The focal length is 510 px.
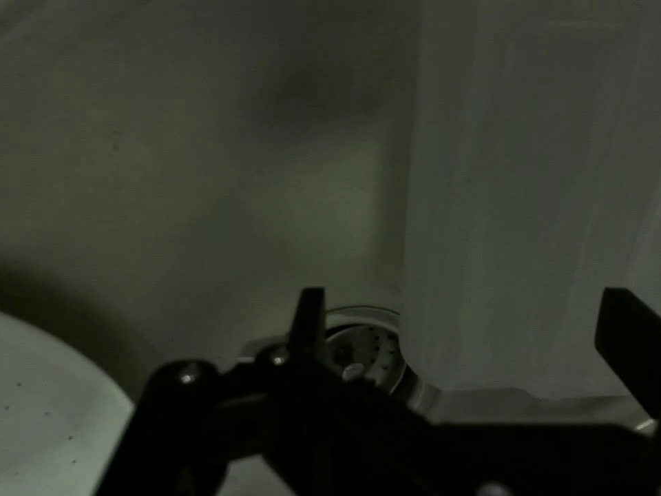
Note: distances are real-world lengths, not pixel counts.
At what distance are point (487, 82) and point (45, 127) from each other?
0.21 m

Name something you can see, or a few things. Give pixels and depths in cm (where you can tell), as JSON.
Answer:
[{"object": "drain", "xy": [372, 355], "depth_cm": 31.2}, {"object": "translucent plastic container", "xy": [540, 206]}]

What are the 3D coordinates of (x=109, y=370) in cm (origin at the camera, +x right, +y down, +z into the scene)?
(-12.6, 7.0, 29.8)

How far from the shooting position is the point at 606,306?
149 mm

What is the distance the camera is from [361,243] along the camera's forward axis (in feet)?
0.91

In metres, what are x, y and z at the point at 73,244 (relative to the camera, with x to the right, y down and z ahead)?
(-0.129, -0.002, 0.265)

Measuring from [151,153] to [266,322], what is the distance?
11.1 cm

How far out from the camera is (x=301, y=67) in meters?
0.24

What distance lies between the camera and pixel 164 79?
0.766ft

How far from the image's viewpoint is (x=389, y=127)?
0.25 m

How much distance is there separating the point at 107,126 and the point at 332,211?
4.45 inches

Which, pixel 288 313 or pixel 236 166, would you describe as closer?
pixel 236 166

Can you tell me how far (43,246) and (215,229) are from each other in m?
0.08

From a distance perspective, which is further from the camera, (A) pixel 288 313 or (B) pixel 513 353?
(A) pixel 288 313

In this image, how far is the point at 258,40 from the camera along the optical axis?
0.23 meters

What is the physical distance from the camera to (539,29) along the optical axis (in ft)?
0.74

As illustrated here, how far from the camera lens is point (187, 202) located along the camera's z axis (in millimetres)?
260
